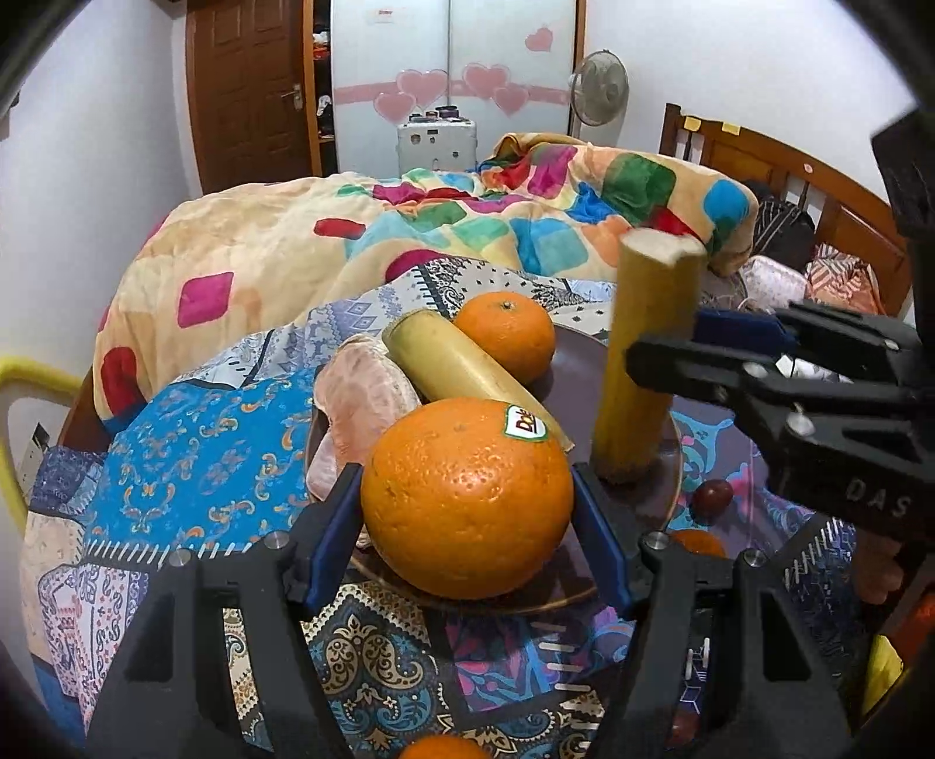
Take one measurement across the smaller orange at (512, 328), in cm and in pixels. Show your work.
True span ≈ 5.7 cm
Endpoints: (476, 296), (550, 361)
Span in pixels = sqrt((550 - 476)^2 + (361 - 296)^2) = 98 px
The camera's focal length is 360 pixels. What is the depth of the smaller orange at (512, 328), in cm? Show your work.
Distance = focal length * true span / span in pixels = 360 * 5.7 / 98 = 20.9 cm
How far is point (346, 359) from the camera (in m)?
0.176
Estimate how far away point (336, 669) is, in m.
0.102
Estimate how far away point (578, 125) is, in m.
1.540
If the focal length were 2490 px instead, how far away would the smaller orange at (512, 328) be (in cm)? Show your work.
Distance = focal length * true span / span in pixels = 2490 * 5.7 / 98 = 144.8 cm
